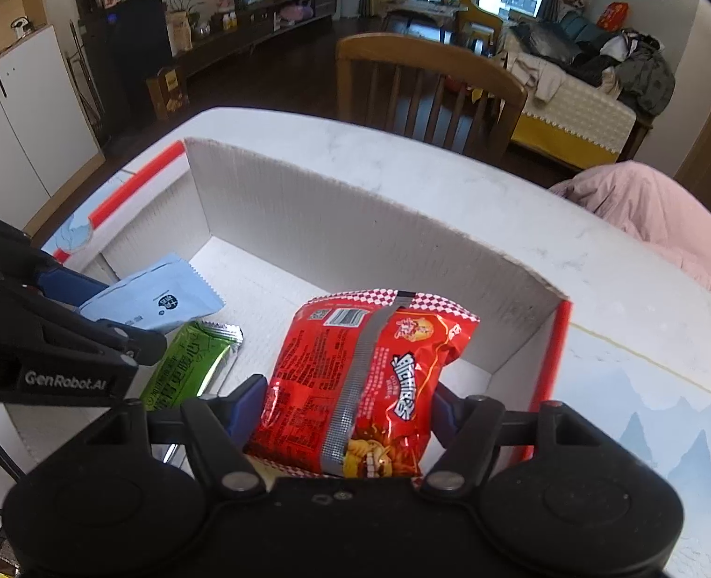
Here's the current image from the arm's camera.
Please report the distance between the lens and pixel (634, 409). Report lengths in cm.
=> 23.0
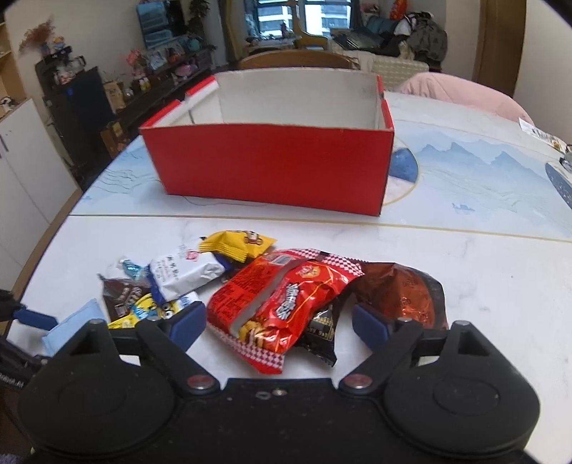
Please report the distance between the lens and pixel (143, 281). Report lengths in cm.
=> 24.0
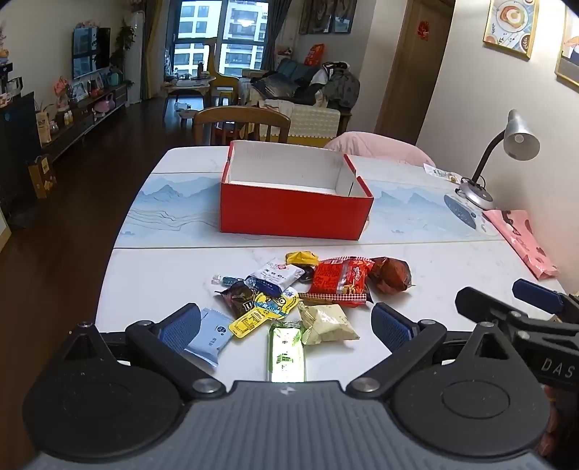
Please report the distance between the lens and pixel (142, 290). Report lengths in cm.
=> 38.0
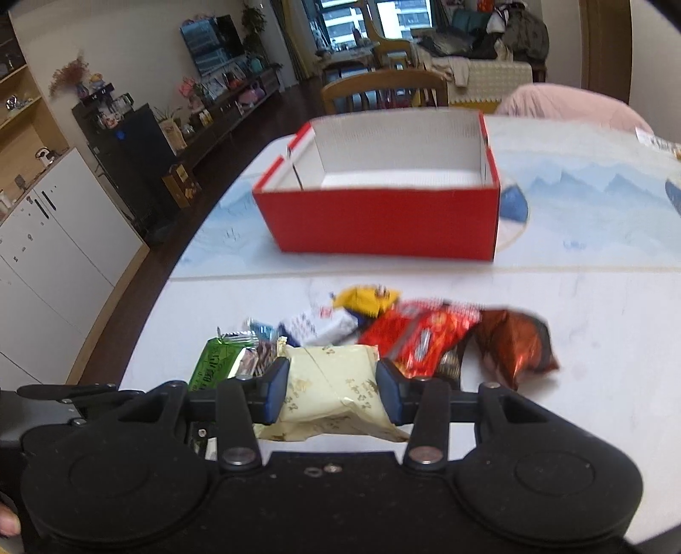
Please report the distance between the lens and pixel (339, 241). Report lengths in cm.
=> 39.0
